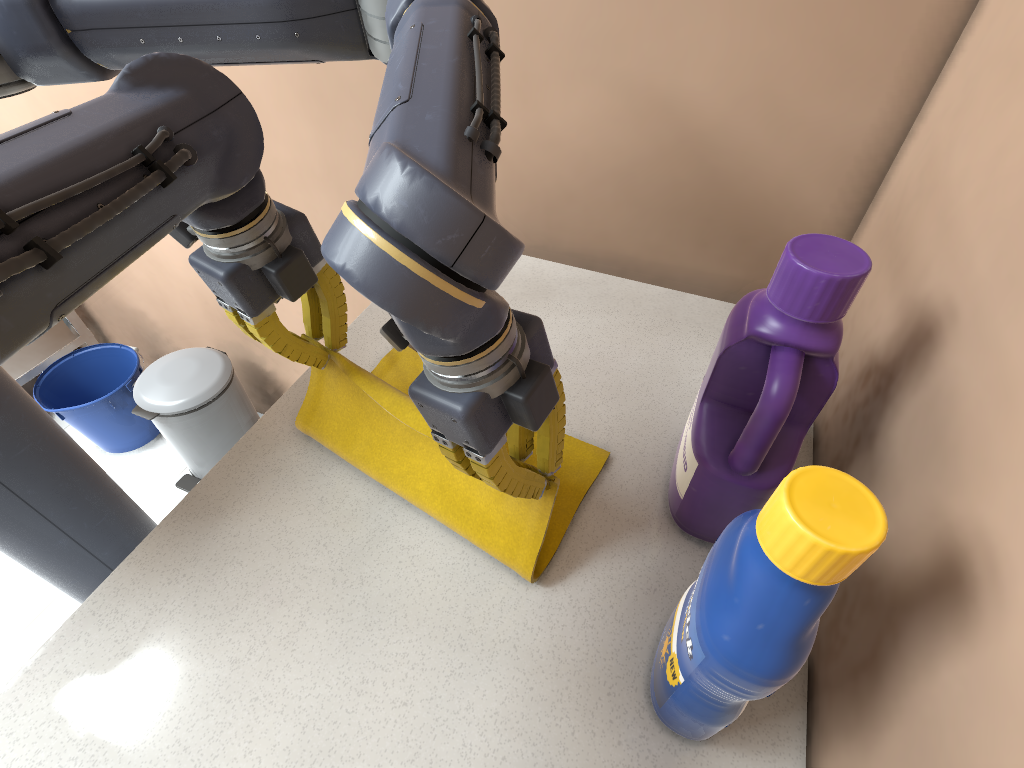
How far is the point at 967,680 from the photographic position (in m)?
0.268

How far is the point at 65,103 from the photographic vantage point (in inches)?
44.75

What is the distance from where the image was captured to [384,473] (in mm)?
555

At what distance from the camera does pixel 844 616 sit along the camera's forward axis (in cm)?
41.7

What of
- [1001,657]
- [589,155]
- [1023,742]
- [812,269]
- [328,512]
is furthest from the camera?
[589,155]

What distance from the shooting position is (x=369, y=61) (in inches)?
31.80

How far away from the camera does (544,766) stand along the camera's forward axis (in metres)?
0.402

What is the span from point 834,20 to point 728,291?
0.363m

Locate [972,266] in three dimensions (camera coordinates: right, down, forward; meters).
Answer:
(0.335, -0.086, 0.384)

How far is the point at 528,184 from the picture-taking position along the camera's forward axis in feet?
2.773

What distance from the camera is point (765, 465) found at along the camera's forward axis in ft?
1.463

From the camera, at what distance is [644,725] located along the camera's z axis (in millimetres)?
420

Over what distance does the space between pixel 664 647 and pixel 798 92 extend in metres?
0.635

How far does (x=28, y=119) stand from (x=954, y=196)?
5.732 feet

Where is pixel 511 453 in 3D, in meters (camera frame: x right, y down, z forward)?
(0.000, 0.060, 0.458)

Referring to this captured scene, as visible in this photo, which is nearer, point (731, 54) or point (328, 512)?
point (328, 512)

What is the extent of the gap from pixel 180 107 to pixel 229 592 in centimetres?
40.6

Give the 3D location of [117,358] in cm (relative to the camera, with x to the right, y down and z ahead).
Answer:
(-128.4, -8.3, 171.4)

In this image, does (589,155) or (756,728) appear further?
(589,155)

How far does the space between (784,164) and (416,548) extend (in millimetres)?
656

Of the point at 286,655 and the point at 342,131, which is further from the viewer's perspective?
the point at 342,131

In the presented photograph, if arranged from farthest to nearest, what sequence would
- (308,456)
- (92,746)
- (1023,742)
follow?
(308,456) > (92,746) > (1023,742)

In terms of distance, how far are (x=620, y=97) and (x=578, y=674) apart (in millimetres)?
688
